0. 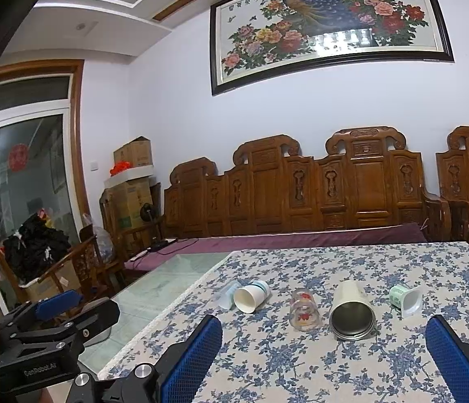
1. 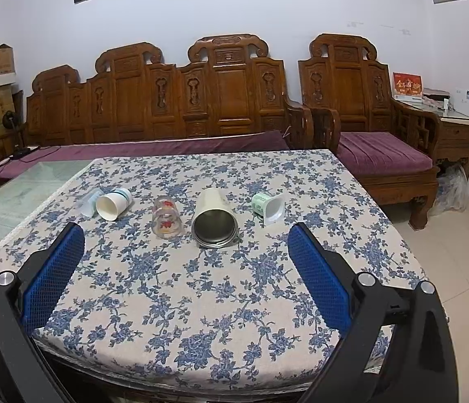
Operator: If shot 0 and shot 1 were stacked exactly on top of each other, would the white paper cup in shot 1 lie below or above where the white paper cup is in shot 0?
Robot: Above.
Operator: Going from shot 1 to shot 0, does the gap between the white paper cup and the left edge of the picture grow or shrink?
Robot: Grow.
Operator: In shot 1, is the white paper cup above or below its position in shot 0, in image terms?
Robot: Above.
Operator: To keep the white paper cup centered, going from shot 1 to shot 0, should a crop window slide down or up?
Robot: Down.
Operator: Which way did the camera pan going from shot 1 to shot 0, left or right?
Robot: Left.
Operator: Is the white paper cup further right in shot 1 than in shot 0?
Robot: No.
